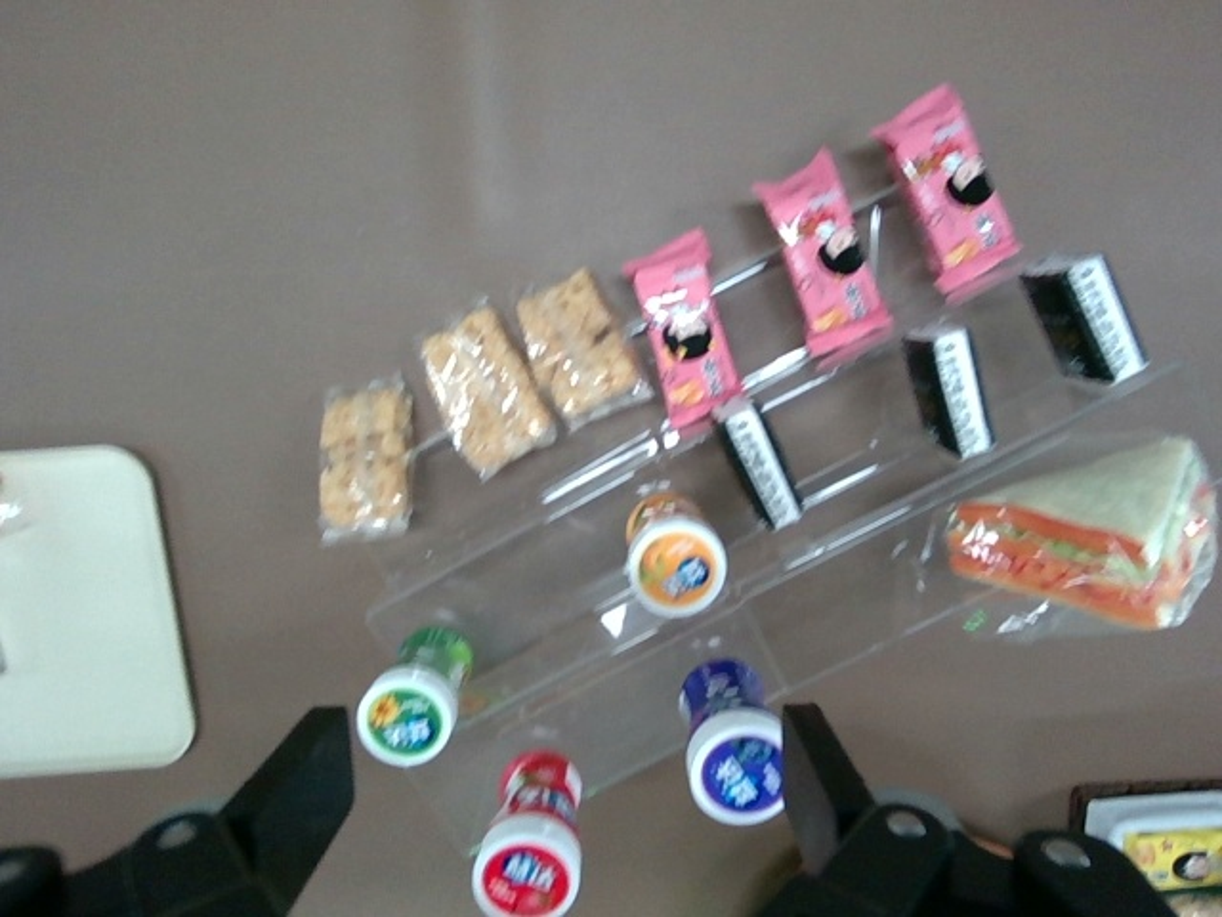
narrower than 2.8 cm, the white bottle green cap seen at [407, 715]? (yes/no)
no
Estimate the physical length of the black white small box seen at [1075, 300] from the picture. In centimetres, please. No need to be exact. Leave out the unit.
8
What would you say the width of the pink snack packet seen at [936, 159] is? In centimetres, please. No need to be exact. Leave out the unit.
5
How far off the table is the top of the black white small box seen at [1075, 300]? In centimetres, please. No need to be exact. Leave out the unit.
14
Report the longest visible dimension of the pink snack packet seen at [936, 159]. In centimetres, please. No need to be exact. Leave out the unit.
12
